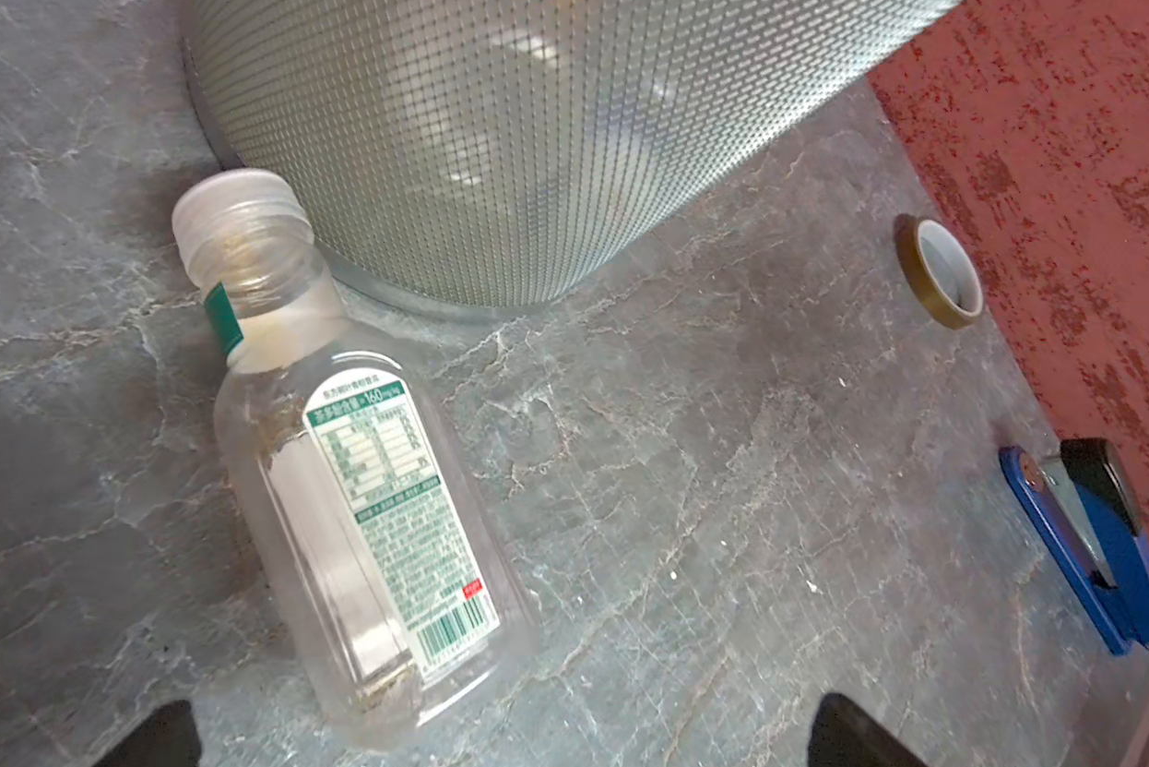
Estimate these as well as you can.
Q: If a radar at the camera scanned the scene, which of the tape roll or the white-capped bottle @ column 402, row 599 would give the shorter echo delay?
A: the white-capped bottle
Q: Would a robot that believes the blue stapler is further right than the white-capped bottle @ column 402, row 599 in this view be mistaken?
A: no
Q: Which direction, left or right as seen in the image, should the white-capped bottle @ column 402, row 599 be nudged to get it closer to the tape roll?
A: right
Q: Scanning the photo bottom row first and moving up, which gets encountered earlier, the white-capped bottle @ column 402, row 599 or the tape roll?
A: the white-capped bottle
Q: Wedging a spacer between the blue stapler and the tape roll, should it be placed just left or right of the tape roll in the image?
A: right
